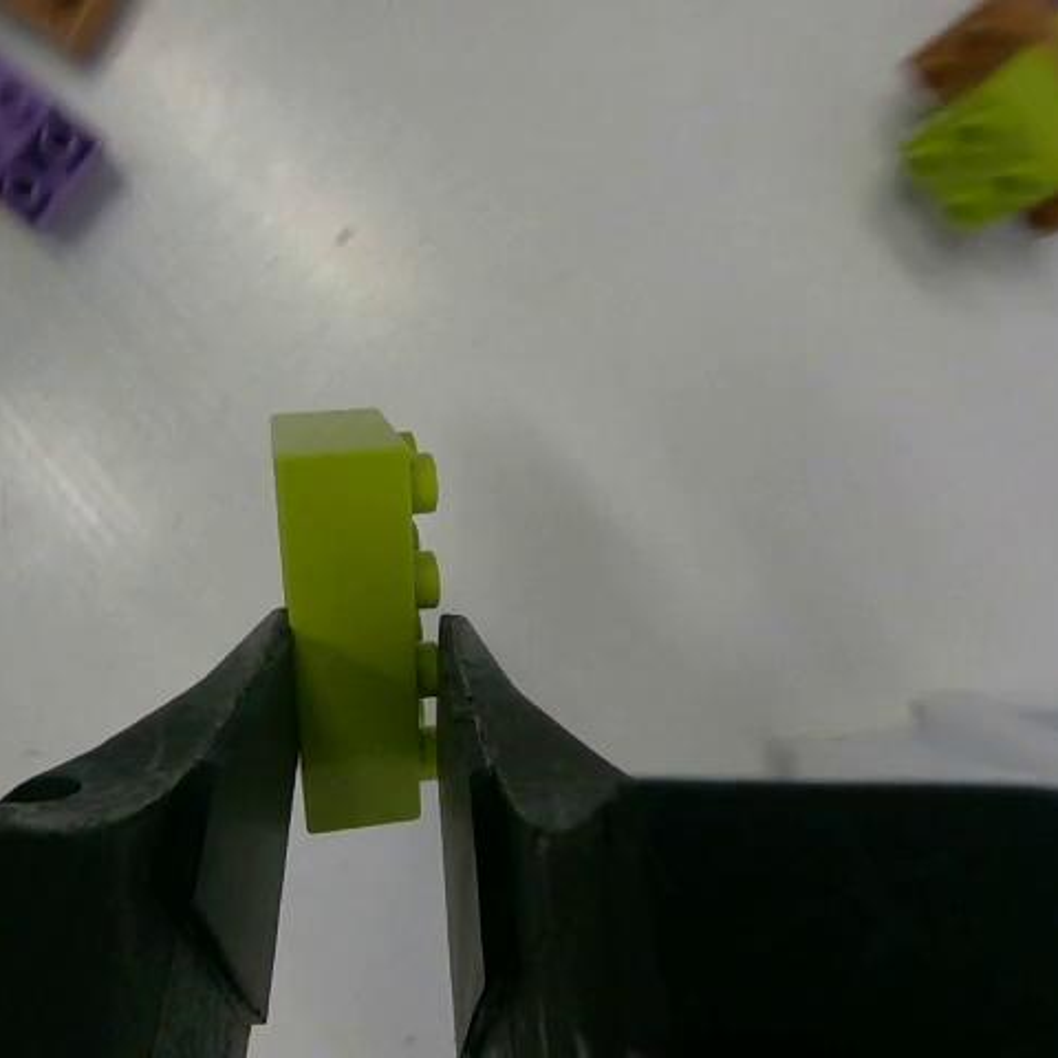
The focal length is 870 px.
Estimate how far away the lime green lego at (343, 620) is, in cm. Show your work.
Physical span ≈ 2.0 cm
Opposite edges: (290, 625), (419, 615)
Span in the image = √((419 − 290)² + (625 − 615)²) = 129 px
Depth = focal length × physical span ÷ span in the image = 870 × 2.0 ÷ 129 = 13.5 cm
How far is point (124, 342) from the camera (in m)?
0.24
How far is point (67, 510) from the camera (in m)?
0.25
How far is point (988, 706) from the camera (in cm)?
26.2
